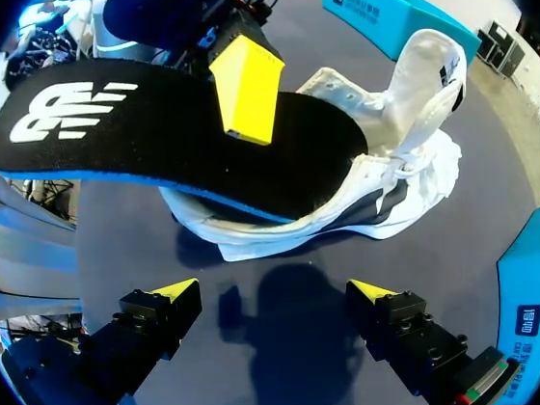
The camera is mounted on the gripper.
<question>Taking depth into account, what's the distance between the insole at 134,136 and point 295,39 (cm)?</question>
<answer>It's about 41 centimeters.</answer>
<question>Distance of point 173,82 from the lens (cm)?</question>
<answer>Its depth is about 7 centimeters.</answer>
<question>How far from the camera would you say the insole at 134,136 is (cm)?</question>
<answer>The depth is 5 centimeters.</answer>
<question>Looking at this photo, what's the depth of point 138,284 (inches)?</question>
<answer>8 inches or so.</answer>
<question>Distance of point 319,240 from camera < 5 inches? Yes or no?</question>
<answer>no</answer>
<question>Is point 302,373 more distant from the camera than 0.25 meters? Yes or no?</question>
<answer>no</answer>
